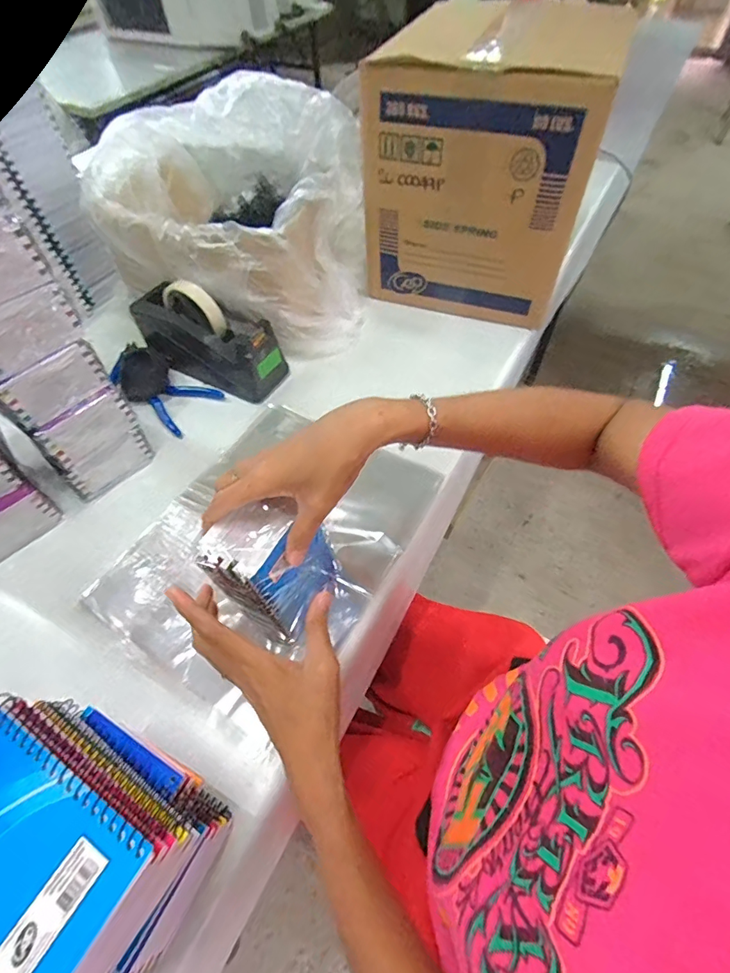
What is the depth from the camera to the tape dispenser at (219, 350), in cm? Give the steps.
Edges: (134, 300), (286, 378)
Actual span across the view ≈ 23.4 cm
Apparent span = √((286 - 134)² + (378 - 300)²) = 171 px
Focal length ≈ 460 px
Distance = focal length · actual span / apparent span = 460 · 23.4 / 171 = 62.9 cm
